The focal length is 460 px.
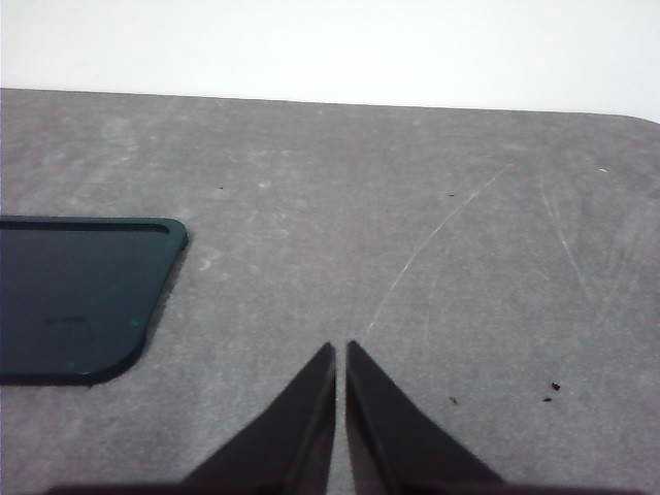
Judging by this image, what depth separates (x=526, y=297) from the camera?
33.4 centimetres

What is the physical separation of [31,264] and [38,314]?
0.06m

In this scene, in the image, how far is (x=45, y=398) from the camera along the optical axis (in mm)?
241

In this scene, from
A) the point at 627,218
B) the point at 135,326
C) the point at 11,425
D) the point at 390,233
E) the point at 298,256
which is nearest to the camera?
the point at 11,425

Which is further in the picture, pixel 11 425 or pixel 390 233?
pixel 390 233

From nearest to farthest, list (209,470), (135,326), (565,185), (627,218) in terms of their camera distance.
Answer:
(209,470)
(135,326)
(627,218)
(565,185)

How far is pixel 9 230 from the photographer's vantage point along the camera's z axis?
35.9cm

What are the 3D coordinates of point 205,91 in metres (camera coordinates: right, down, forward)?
(-0.194, -0.227, 0.682)

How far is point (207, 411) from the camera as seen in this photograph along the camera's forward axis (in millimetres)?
240

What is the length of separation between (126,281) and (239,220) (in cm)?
11.2

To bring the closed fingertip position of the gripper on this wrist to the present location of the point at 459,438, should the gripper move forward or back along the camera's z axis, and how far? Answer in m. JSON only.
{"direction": "forward", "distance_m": 0.112}

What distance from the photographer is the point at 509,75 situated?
675 mm

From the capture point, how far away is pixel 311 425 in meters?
0.08

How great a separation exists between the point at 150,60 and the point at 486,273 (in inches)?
22.14

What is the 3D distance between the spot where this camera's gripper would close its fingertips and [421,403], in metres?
0.15

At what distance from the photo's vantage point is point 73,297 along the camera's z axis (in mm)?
300

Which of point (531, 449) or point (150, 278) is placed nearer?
point (531, 449)

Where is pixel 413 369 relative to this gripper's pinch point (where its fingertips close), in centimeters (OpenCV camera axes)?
(4.3, 4.3, 14.8)

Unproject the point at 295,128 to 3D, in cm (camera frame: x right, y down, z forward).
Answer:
(-5.5, -15.1, 59.5)

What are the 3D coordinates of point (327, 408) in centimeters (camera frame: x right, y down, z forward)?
(-0.2, 3.5, 10.0)

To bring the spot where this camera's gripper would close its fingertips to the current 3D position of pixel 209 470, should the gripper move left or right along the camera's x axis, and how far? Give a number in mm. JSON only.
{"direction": "left", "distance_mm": 20}

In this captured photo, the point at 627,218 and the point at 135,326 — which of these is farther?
the point at 627,218

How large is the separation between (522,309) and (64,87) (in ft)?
2.26

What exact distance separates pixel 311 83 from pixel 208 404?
54.1 centimetres

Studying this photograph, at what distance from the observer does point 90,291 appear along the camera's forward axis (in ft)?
1.00

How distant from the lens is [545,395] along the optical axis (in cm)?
26.1

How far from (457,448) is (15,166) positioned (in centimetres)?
52.0
